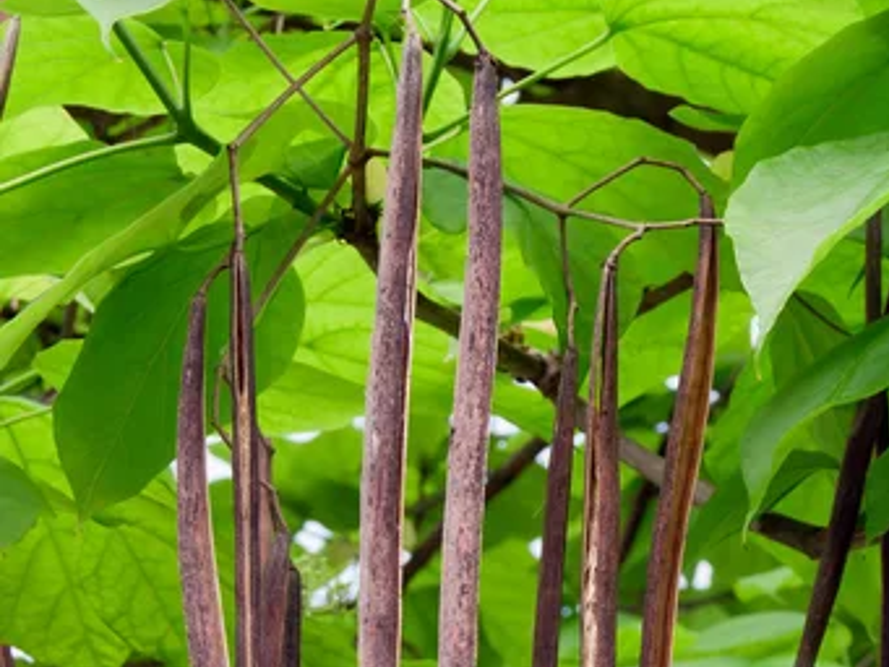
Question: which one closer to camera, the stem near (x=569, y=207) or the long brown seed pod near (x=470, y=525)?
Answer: long brown seed pod

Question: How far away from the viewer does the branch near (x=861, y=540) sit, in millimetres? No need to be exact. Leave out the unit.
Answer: 1200

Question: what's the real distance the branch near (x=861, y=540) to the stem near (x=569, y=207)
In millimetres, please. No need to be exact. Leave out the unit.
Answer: 191

